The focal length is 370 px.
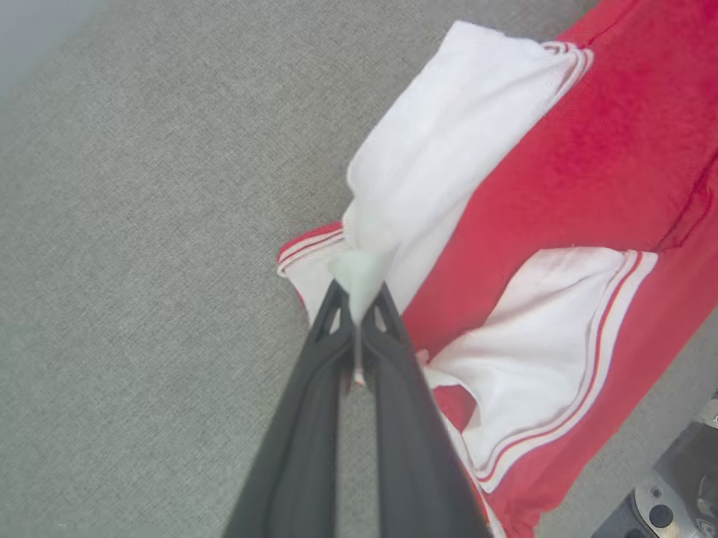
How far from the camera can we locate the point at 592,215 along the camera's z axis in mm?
216

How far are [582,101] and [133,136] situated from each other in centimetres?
30.0

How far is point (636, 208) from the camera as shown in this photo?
216mm

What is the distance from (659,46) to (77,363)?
0.435m

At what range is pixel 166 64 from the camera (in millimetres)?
253

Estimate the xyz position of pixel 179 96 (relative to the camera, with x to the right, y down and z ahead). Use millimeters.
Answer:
(-122, -118, 247)

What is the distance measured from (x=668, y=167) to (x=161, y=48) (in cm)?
35.3

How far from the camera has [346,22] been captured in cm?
24.4

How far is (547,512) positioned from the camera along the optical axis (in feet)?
0.719

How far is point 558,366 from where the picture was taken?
0.656 feet

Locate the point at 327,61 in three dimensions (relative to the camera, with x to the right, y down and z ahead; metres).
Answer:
(-0.021, -0.140, 0.241)

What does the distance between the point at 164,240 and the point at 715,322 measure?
0.369 m

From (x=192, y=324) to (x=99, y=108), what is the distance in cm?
17.0

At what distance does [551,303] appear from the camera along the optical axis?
7.97 inches

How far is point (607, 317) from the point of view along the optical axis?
0.205 meters

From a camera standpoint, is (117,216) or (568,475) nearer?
(568,475)

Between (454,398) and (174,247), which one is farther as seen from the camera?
(174,247)

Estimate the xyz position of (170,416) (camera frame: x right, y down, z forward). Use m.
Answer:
(-0.111, 0.088, 0.222)

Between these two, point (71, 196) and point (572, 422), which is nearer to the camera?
point (572, 422)

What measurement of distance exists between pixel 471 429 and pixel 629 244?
147 millimetres

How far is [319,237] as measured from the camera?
0.223 metres
